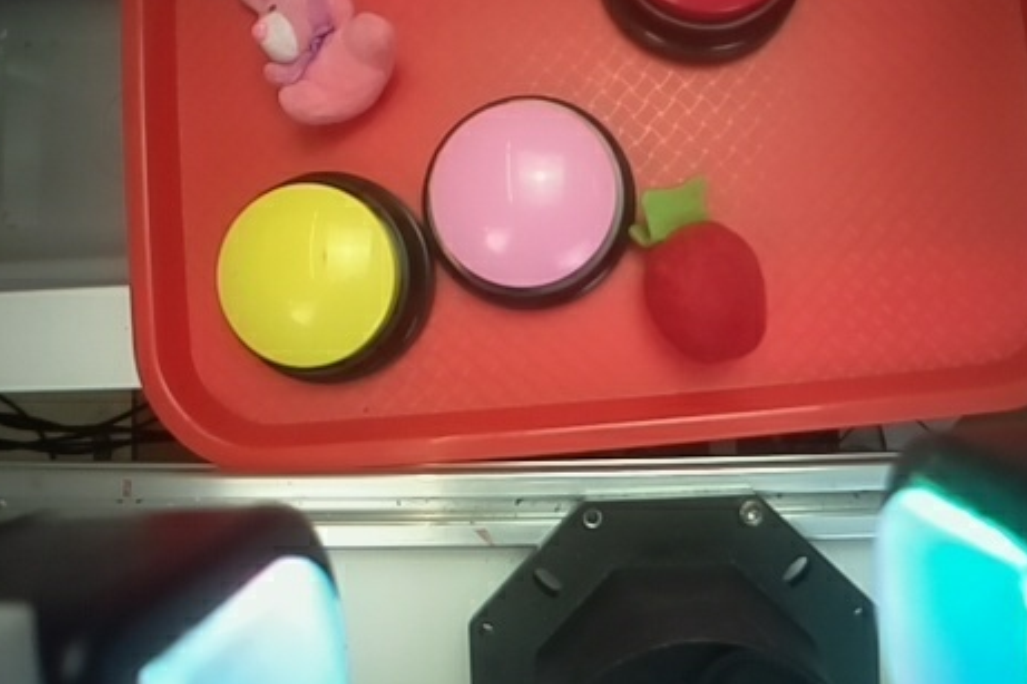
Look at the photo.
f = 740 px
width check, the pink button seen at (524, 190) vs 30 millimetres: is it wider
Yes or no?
yes
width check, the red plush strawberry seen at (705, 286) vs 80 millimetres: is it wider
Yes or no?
no
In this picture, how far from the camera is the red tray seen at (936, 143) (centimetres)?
32.0
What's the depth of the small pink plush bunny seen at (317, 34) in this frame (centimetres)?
28.6
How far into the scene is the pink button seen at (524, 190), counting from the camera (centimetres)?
28.0
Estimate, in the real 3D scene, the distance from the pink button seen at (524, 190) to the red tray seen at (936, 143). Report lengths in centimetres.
18.3
